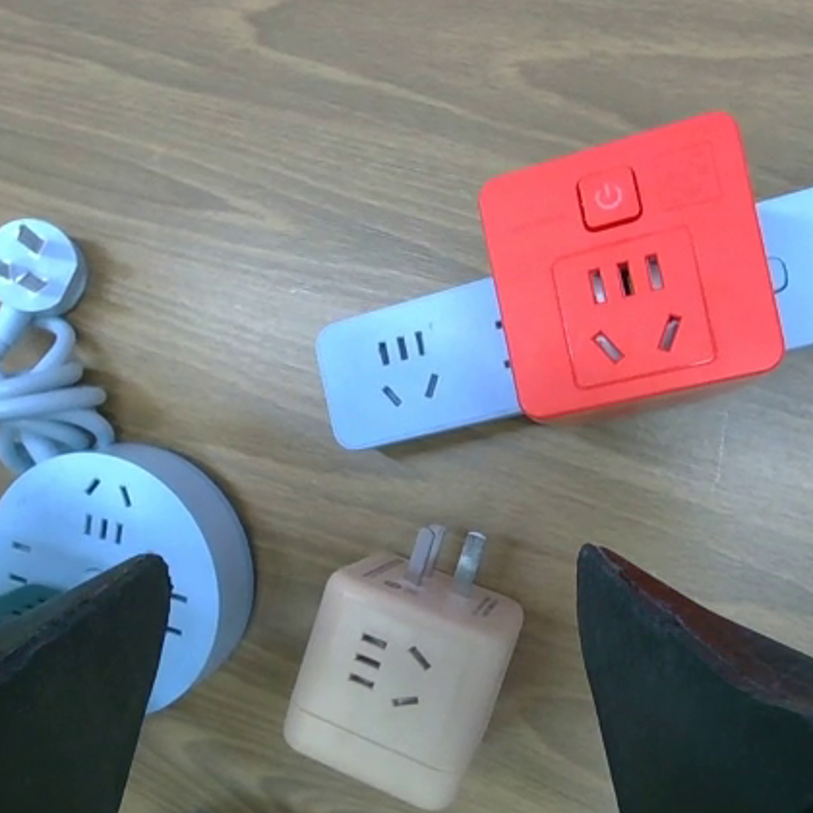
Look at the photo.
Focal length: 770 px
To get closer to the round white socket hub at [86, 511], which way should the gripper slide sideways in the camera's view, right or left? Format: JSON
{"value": "left"}
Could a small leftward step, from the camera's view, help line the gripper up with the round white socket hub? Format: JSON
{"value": "yes"}
